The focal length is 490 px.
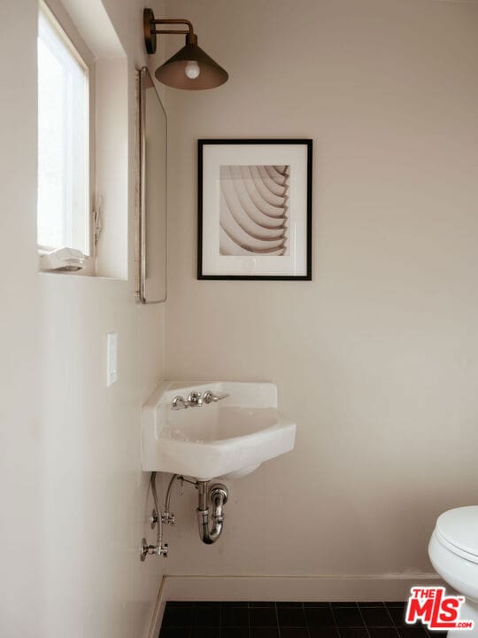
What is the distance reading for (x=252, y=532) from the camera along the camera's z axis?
6.82ft

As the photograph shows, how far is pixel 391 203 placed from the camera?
2041mm

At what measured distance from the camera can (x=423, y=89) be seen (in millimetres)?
2033

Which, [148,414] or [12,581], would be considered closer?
[12,581]

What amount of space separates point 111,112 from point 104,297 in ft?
1.78

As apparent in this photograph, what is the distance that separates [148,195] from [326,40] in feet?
3.58

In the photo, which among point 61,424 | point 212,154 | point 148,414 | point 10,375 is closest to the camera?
point 10,375

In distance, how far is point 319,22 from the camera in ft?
6.64

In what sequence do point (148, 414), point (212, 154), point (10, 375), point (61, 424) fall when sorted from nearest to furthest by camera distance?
point (10, 375) → point (61, 424) → point (148, 414) → point (212, 154)

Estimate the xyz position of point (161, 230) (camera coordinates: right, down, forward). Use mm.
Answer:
(-293, -334, 1861)

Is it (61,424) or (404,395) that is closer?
(61,424)

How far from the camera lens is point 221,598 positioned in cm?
206

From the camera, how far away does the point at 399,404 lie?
2.08m

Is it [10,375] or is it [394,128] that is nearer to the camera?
[10,375]

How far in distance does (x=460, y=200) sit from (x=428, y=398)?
0.84 metres

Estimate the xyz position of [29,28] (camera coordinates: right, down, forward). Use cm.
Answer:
(-30, -42, 71)

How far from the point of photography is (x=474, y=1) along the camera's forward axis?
6.62ft

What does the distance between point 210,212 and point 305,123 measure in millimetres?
541

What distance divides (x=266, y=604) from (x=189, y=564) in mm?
357

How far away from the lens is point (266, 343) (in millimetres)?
2074

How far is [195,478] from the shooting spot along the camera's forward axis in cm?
173

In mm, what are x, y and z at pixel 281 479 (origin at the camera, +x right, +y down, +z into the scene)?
(182, 680, 2080)

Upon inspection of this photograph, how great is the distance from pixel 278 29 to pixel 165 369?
149 centimetres
